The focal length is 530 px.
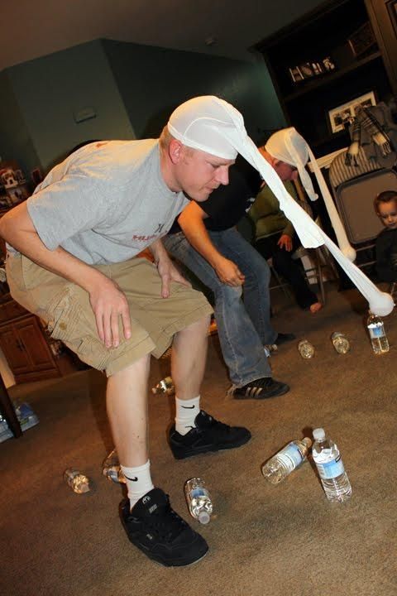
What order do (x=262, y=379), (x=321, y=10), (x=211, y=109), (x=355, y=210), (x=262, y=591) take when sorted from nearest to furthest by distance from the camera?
(x=262, y=591) < (x=211, y=109) < (x=262, y=379) < (x=355, y=210) < (x=321, y=10)

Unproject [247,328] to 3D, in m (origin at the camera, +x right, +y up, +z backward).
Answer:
(0.20, -0.12, -2.14)

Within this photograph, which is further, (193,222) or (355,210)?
(355,210)

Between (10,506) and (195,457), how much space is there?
0.79m

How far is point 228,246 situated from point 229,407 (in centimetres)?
76

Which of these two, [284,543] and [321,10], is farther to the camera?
[321,10]

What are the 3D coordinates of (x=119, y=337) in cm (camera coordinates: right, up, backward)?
(-19, -9, -128)

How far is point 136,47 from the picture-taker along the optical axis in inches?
212

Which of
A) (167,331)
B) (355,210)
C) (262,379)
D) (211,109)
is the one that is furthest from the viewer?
(355,210)

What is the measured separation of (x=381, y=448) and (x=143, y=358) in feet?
2.23

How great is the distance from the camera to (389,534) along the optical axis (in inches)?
42.2

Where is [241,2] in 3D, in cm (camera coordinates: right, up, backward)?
(44, 301, -539)

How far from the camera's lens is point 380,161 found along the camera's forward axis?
126 inches

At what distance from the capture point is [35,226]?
124 cm

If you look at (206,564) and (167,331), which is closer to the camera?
(206,564)

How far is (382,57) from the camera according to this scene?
3.92 meters

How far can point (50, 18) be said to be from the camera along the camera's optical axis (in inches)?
170

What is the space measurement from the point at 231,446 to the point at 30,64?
4.49m

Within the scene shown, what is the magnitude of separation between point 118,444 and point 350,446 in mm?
643

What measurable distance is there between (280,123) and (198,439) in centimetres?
725

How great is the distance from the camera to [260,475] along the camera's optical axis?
1.50 metres

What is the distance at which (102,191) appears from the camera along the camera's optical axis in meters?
1.25

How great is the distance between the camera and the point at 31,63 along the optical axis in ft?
16.2
